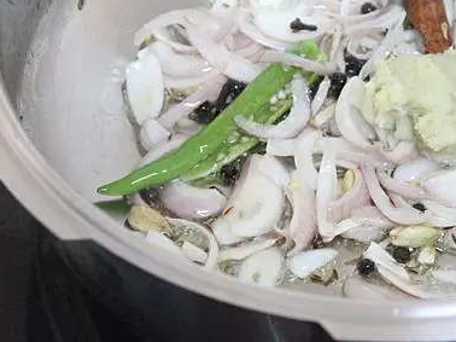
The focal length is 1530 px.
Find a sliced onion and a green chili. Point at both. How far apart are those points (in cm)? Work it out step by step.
Sliced onion: at (433, 289), depth ≈ 39.6 cm
Green chili: at (221, 132), depth ≈ 41.8 cm
Offset across the image ≈ 7.0 cm
Depth offset = 41.8 - 39.6 = 2.2 cm
Total distance = sqrt(offset across the image^2 + depth offset^2) = sqrt(7.0^2 + 2.2^2) = 7.3 cm
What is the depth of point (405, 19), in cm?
45.5
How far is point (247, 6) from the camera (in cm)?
45.5
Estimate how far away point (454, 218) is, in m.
0.409
